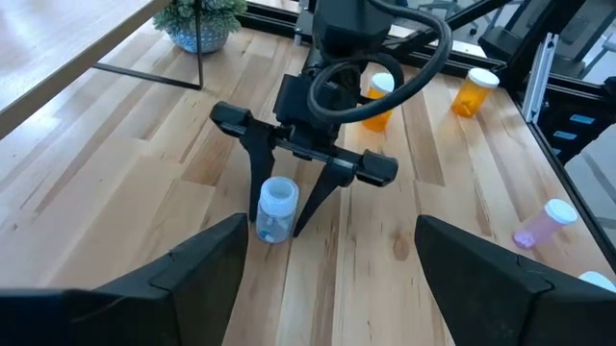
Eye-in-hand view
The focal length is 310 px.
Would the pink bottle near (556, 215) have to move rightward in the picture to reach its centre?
No.
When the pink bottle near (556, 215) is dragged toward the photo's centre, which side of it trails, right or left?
Right.
